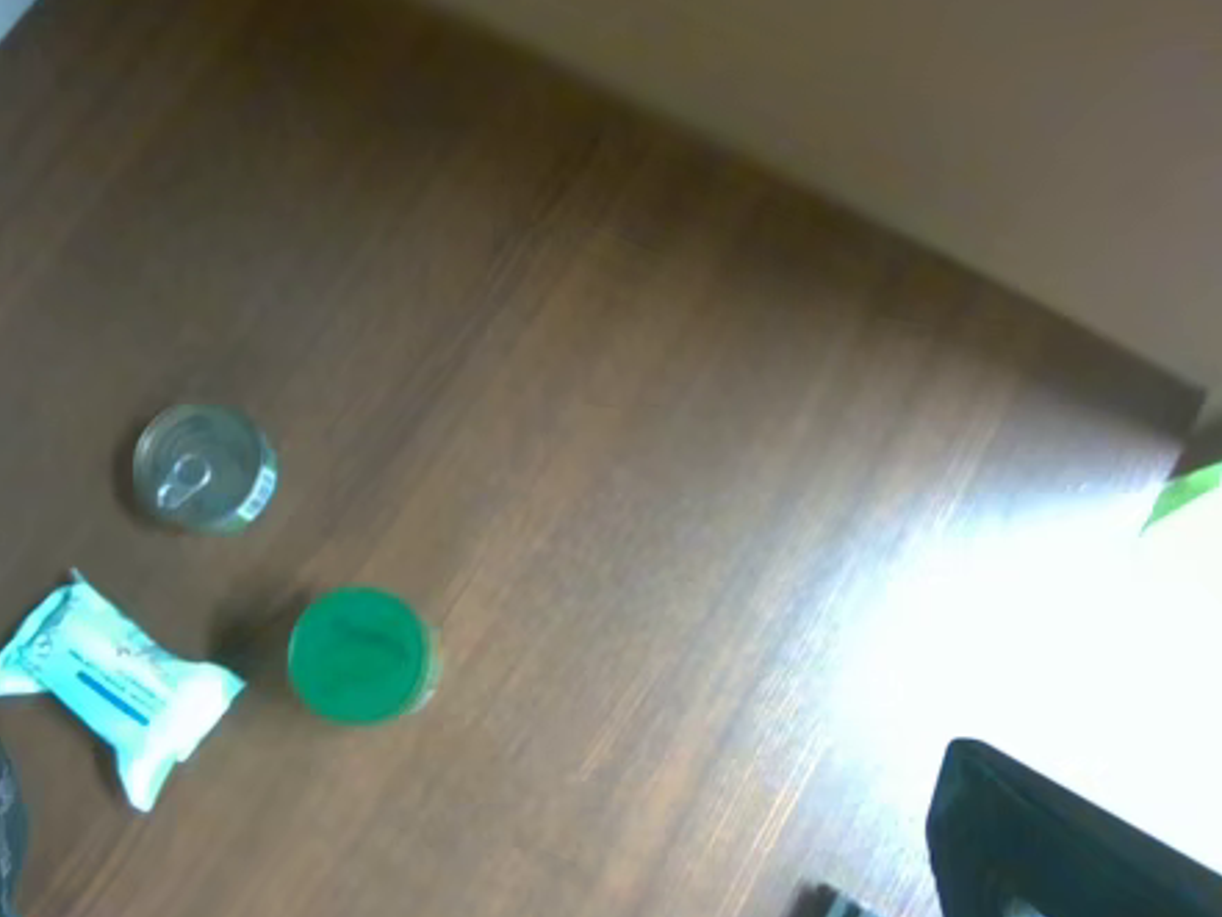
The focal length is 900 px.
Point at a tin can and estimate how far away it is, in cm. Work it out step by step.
Pixel: (206, 461)
Edge pixels: (134, 469), (275, 469)
Size in pixels = 275 − 134 = 141 px
Physical size ≈ 8.1 cm
Depth = focal length × physical size ÷ size in pixels = 900 × 8.1 ÷ 141 = 51.7 cm
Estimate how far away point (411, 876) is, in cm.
47.9
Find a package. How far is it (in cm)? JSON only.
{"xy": [151, 699], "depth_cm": 47.7}
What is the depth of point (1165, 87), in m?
0.379
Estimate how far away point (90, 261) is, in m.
0.590
